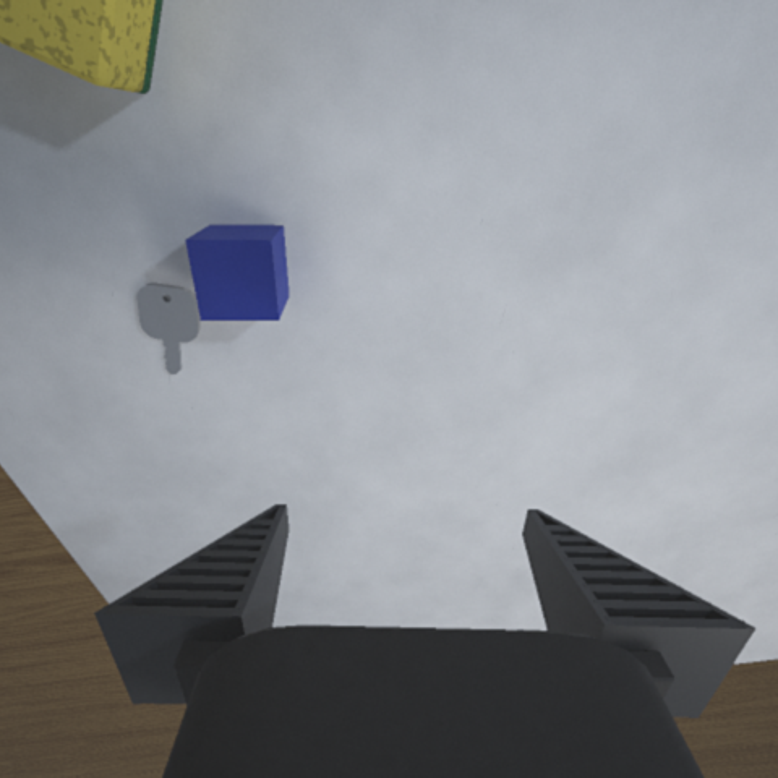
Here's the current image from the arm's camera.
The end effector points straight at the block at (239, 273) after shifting 2.5 in left and 2.2 in up.
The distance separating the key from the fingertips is 6.1 in.
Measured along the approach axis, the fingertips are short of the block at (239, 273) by 3.1 in.
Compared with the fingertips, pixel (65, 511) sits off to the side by 8.2 in left.
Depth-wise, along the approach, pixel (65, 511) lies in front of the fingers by 4.4 in.
